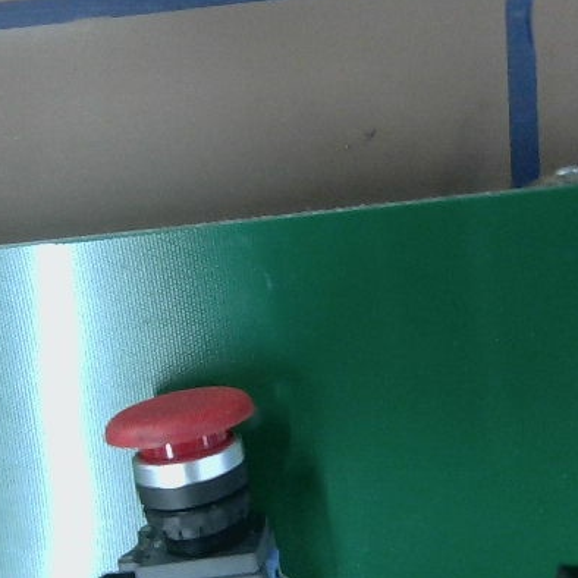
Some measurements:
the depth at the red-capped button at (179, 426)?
Roughly 173 mm.
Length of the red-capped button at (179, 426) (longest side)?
Roughly 39 mm.
